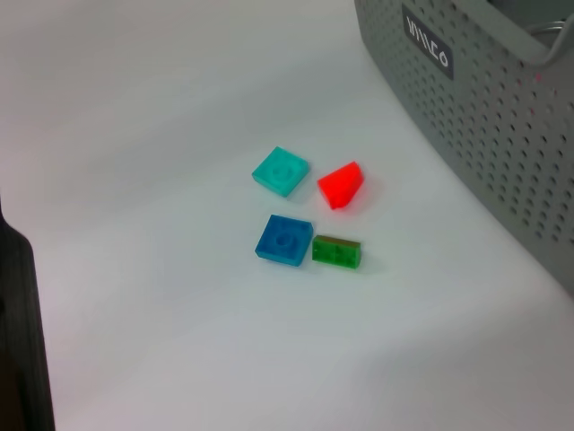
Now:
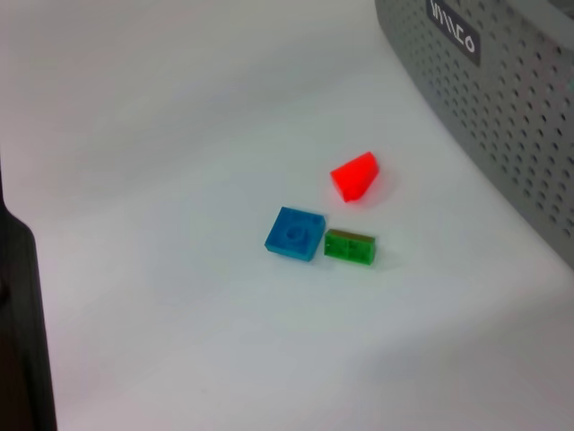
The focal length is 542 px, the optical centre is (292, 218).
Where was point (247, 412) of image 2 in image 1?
[240, 412]
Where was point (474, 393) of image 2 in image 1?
[455, 388]
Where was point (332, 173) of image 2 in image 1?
[319, 182]
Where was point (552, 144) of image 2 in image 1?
[521, 151]
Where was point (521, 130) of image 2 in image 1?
[493, 139]
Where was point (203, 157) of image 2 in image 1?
[195, 169]
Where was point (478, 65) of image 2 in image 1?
[452, 79]
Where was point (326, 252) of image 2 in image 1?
[313, 257]
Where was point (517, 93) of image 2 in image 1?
[487, 105]
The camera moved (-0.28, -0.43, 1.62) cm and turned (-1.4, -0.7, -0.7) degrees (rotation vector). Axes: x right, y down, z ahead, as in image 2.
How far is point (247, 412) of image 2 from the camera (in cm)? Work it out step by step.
Match in image 1: (240, 412)
Lens distortion: small
Without the rotation = (240, 412) rotated by (1.4, 0.7, 0.7) degrees = (245, 396)
Disparity in y = 396 - 412 = -16 px
Pixels from centre = 396 - 218 = 178 px
Depth = (focal length * move down - pixels from centre * move ahead) / disparity = (542 * (-0.43) - 178 * 1.62) / (-16) = (-233.06 - 288.36) / (-16) = -521.42 / (-16) = 32.6 cm
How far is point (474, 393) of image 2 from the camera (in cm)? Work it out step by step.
Match in image 1: (455, 388)
Lens distortion: small
Without the rotation = (455, 388) rotated by (1.4, 0.7, 0.7) degrees = (459, 376)
Disparity in y = 376 - 393 = -17 px
Pixels from centre = 376 - 218 = 158 px
Depth = (focal length * move down - pixels from centre * move ahead) / disparity = (542 * (-0.43) - 158 * 1.62) / (-17) = (-233.06 - 255.96) / (-17) = -489.02 / (-17) = 28.8 cm
